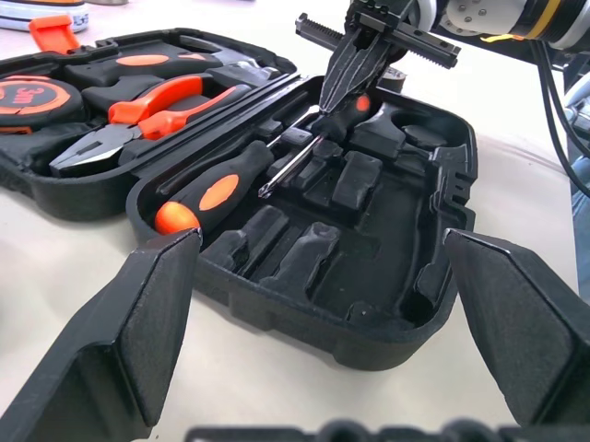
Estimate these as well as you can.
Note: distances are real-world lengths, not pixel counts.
The direct distance between pixel (504,153) and pixel (258,216) works out to 26.0 centimetres.
The straight-line distance between pixel (283,215) and pixel (339,200) is 3.4 centimetres.
Along the camera's viewing axis, pixel (283,215) is 18.3 centimetres out.
With pixel (258,216) set to zero depth, pixel (504,153) sits at 14.7 centimetres.
Of pixel (339,200) and pixel (92,242), the one with the larger depth is pixel (339,200).
